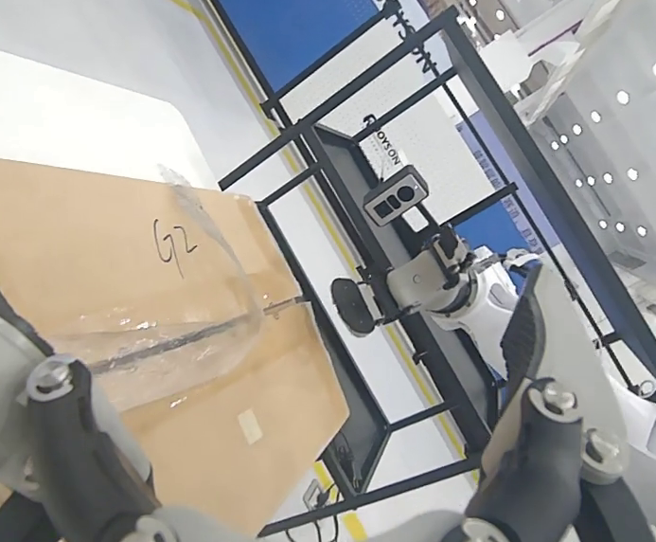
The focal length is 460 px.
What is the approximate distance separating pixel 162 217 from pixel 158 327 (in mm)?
91

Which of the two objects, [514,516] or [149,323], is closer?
[514,516]

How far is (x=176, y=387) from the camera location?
0.847ft

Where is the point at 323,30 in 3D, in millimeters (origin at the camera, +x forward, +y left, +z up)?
(3078, 31, 1677)

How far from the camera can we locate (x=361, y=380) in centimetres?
137.0

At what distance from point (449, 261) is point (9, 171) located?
0.329m

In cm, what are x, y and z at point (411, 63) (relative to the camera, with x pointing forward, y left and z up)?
(289.9, -54.4, 135.2)

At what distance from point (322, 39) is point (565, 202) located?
108.81 inches

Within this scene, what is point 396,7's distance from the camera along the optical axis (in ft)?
9.497

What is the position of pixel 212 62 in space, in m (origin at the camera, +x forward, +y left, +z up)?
(2.891, 0.762, 1.378)

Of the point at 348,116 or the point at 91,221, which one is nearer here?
the point at 91,221

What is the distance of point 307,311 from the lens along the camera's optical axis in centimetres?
45.4

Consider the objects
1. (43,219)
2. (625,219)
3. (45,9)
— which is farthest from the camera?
(625,219)

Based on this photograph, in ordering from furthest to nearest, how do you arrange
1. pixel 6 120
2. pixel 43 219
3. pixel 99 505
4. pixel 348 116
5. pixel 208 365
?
pixel 348 116 > pixel 6 120 > pixel 208 365 > pixel 43 219 > pixel 99 505

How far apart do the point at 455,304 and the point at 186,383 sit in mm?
312

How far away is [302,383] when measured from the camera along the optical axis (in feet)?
1.260

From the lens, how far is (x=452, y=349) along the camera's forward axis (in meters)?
1.042

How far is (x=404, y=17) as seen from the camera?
9.768ft

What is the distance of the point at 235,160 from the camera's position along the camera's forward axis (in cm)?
247.9

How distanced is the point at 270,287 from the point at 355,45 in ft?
10.010

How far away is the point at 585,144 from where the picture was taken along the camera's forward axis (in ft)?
17.665

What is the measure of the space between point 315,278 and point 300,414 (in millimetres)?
2210

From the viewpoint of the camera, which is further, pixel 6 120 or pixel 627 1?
pixel 627 1
